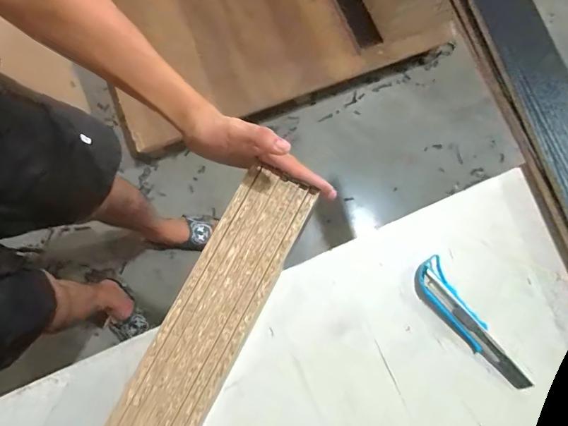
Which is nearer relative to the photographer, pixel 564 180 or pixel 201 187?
pixel 564 180

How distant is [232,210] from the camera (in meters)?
0.483

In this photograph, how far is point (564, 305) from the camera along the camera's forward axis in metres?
0.538

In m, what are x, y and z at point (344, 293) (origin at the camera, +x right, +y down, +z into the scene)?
(0.081, 0.109, 0.550)

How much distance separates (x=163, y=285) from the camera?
1.327 meters

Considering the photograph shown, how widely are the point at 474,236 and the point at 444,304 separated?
0.109 meters

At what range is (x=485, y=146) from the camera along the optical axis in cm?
144.2

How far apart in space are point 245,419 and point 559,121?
57.6cm

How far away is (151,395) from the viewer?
441mm

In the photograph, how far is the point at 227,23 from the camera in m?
1.450

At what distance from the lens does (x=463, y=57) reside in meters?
1.456

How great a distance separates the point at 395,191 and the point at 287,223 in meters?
1.012

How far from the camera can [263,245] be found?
47.6cm

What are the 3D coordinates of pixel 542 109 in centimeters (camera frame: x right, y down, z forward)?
(36.1, -14.4, 57.1)

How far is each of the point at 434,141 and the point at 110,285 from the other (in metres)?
1.185

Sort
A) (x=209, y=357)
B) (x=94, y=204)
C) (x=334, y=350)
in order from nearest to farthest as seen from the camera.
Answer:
(x=209, y=357) → (x=334, y=350) → (x=94, y=204)

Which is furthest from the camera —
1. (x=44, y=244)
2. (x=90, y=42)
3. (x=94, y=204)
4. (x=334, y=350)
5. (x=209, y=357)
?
(x=44, y=244)

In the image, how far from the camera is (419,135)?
1.460 metres

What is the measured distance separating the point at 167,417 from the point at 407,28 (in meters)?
1.264

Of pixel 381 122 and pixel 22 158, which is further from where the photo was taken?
pixel 381 122

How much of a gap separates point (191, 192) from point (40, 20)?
3.335ft

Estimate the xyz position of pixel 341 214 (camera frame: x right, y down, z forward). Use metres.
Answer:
(0.194, 0.004, 1.380)
